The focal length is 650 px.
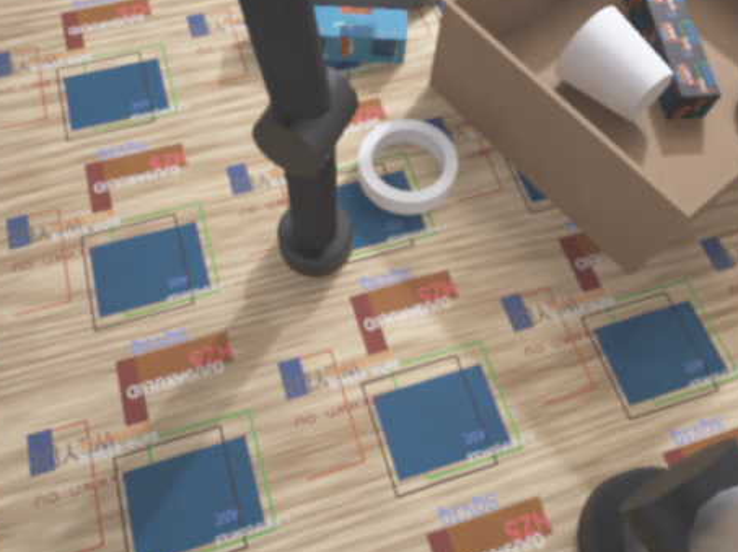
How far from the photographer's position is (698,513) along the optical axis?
39.5cm

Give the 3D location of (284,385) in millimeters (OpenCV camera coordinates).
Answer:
(-76, 97, 581)

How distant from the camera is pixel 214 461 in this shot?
55.2cm

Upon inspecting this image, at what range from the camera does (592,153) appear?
575mm

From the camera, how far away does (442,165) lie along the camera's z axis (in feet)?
2.216

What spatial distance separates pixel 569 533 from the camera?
539mm

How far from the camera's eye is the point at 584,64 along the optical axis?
66.6 centimetres

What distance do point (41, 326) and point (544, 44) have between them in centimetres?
61.6

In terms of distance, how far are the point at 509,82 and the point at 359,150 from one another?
0.556ft

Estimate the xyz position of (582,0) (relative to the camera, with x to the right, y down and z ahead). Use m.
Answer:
(0.260, -0.335, 0.783)

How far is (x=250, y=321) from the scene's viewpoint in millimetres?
603

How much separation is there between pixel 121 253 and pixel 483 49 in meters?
0.398

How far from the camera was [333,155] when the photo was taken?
480 mm

